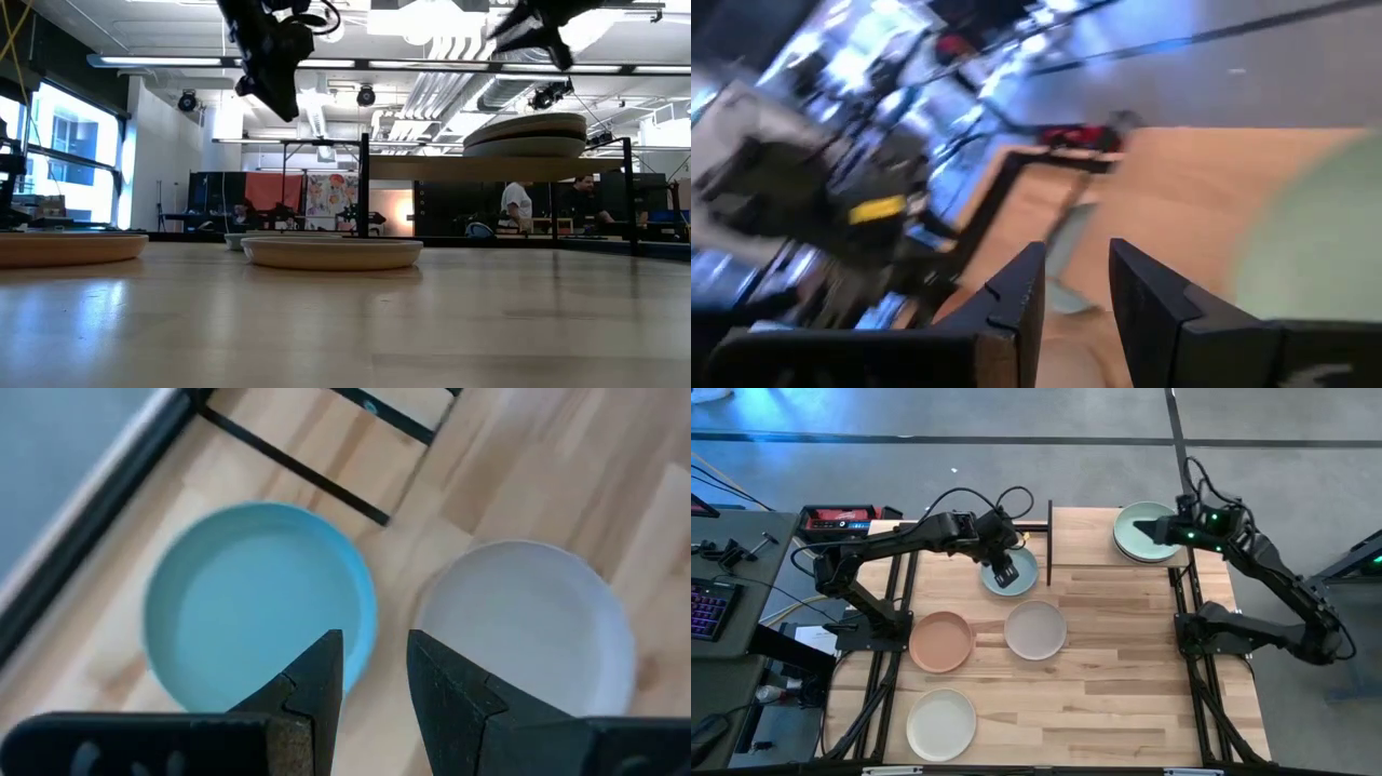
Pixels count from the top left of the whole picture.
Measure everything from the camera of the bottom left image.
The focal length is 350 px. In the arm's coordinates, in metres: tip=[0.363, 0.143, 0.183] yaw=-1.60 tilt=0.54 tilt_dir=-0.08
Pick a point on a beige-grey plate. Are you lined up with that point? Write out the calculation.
Beige-grey plate: at (530, 626)
Spot straight below the gripper: (353, 650)
Gap right in the picture ≈ 0.159 m
Gap up in the picture ≈ 0.022 m
Picture right, in the arm's axes = (cos(yaw), sin(yaw)) = (cos(-1.60), sin(-1.60)) = (-0.029, -1.000)
Picture up, in the arm's axes = (-sin(yaw), cos(yaw)) = (1.000, -0.029)
Move = gap right × picture right + gap up × picture up = 0.159 × (-0.029, -1.000) + 0.022 × (1.000, -0.029) = (0.017, -0.160) m
New position = tip + move = (0.363, 0.143) + (0.017, -0.160) = (0.380, -0.017) m
Distance to move = √(0.017² + (-0.160)²) = 0.161 m
Lined up (within 0.02 m)? 0.161 ≥ 0.02, so no
